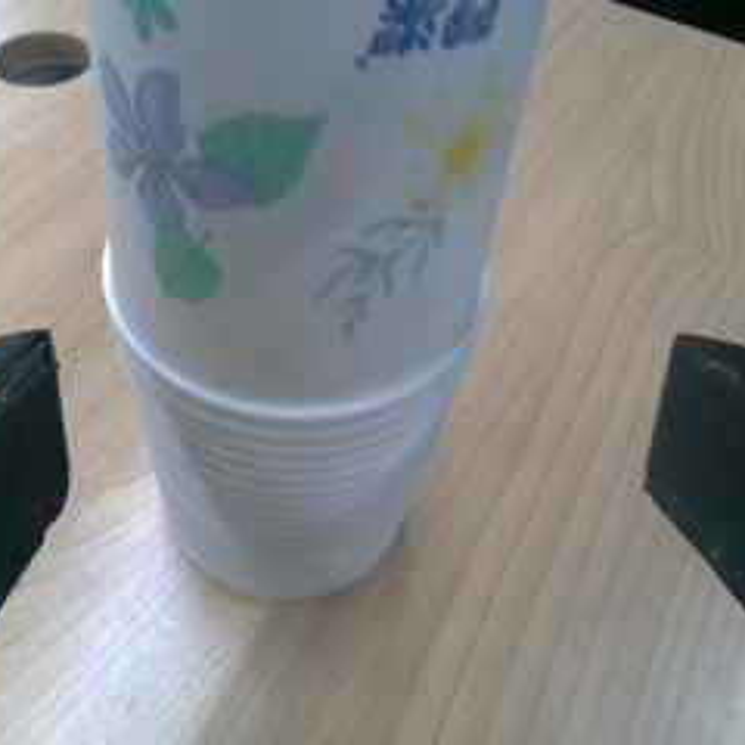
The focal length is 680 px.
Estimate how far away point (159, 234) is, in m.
0.090
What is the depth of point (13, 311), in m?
0.239
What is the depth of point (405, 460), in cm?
13.8
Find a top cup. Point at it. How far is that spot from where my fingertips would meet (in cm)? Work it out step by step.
Where the fingertips would meet: pixel (376, 384), depth ≈ 11.2 cm
Top cup: pixel (308, 119), depth ≈ 7.1 cm
Forward = object depth - fingertip depth = 7.1 - 11.2 = -4.1 cm
Right of the fingertips ≈ -1.1 cm
Down from the fingertips ≈ -2.9 cm
Total distance = √(forward² + right² + down²) = √((-4.1)² + (-1.1)² + (-2.9)²) = 5.1 cm
